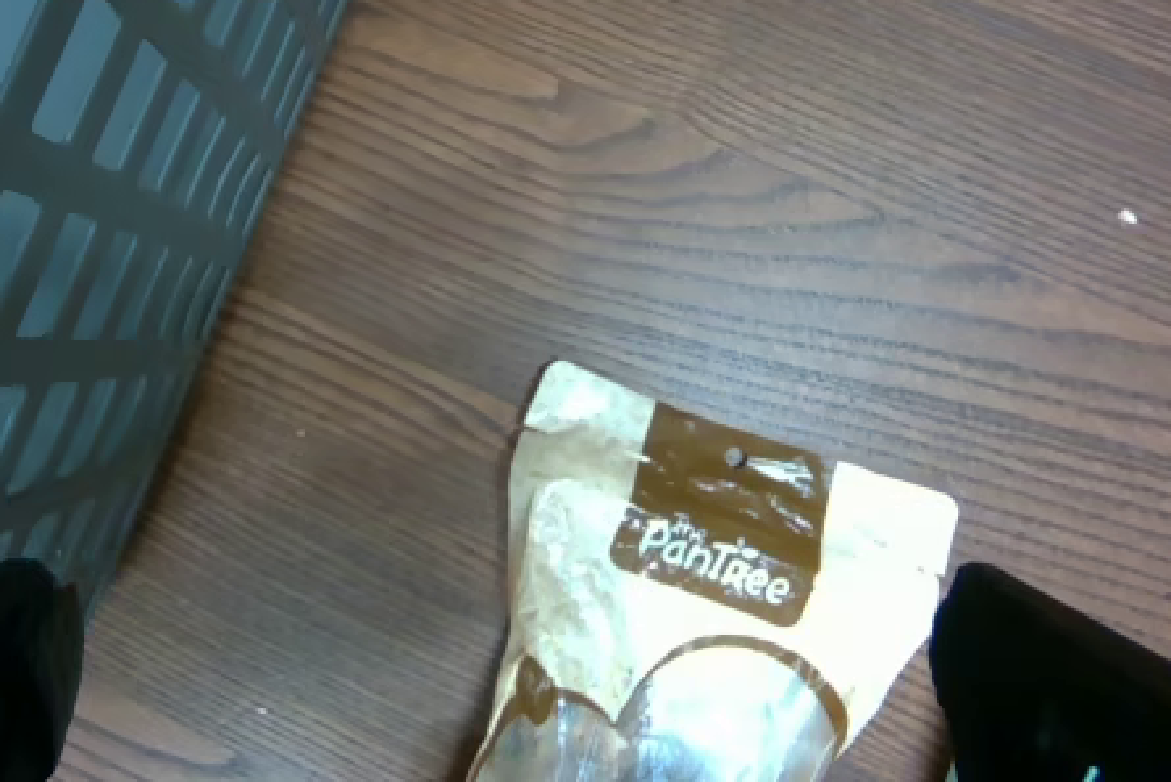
Please work out how wide the brown label at (722, 530) is. Measure in cm.
About 6.9 cm.
Work out how far the brown label at (722, 530) is from the camera's viewpoint. Measure in cm.
About 30.2 cm.
